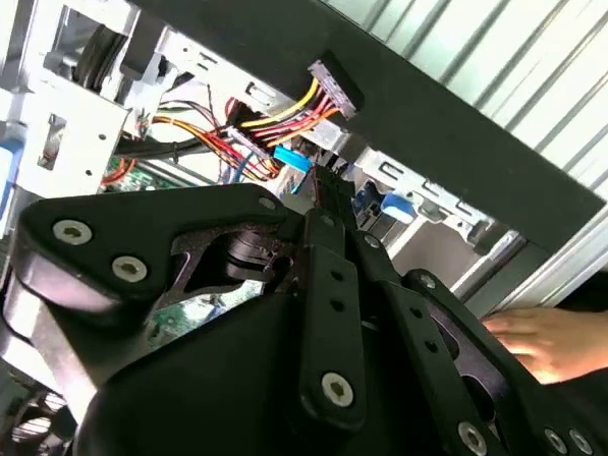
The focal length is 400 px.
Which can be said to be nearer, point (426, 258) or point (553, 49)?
point (426, 258)

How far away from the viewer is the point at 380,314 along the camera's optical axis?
9.8cm

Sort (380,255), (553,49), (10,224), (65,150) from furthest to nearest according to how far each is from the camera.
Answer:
(553,49) > (10,224) > (65,150) > (380,255)

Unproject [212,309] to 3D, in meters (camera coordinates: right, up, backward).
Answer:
(-0.100, -0.089, -0.437)

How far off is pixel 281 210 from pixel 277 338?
0.05m

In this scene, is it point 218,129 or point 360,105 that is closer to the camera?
point 360,105

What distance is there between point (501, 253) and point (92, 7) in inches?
8.76

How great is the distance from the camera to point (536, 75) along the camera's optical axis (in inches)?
13.47

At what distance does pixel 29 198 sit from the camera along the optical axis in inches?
8.39

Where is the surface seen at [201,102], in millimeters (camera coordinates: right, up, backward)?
(-84, 103, -326)

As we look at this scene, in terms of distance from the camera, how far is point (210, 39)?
0.15m

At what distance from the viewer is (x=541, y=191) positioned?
194 mm

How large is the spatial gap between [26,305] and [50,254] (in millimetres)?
13

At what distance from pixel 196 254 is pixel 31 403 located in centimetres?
39.7

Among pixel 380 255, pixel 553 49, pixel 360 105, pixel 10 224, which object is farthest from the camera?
pixel 553 49

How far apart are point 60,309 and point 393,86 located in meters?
0.14

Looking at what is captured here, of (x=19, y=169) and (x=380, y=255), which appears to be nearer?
(x=380, y=255)

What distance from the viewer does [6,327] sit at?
0.248 ft

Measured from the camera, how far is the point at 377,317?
99 mm

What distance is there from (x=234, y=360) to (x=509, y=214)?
176 millimetres

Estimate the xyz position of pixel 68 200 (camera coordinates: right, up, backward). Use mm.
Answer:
(-45, 5, -76)

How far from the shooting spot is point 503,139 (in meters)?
0.18

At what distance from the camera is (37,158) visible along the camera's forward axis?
18.1 cm
